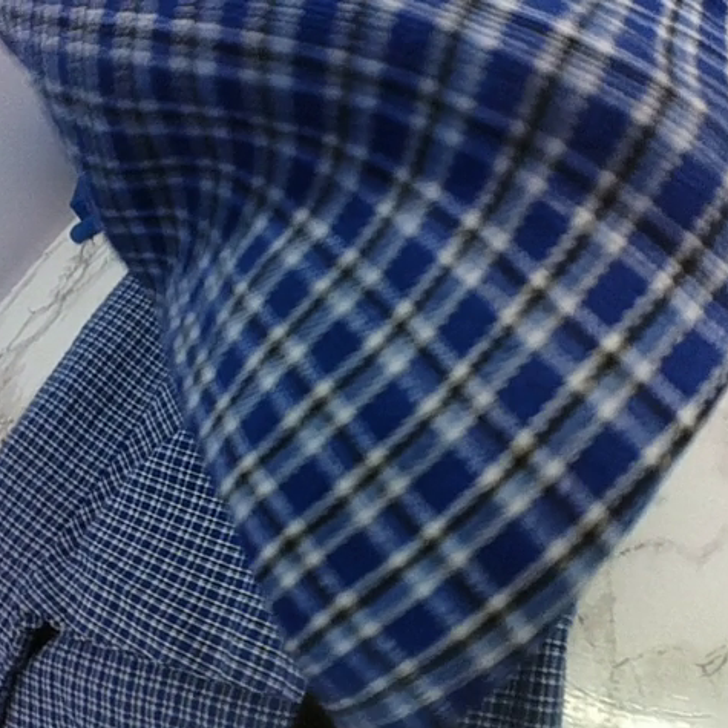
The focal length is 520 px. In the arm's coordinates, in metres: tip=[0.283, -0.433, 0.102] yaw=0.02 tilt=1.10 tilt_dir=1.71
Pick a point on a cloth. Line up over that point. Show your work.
Cloth: at (98, 606)
Where the gripper would land: (426, 677)
Error right in the picture: about -0.124 m
Error up in the picture: about 0.020 m
Picture right, in the arm's axes = (cos(yaw), sin(yaw)) = (cos(0.02), sin(0.02)) = (1.000, 0.020)
Picture up, in the arm's axes = (-sin(yaw), cos(yaw)) = (-0.020, 1.000)
Move = error right * picture right + error up * picture up = -0.124 * (1.000, 0.020) + 0.020 * (-0.020, 1.000) = (-0.124, 0.018) m
New position = tip + move = (0.283, -0.433) + (-0.124, 0.018) = (0.159, -0.415) m
Length of the move = sqrt((-0.124)^2 + 0.018^2) = 0.125 m
Lined up already (within 0.02 m)? 0.125 >= 0.02, so no
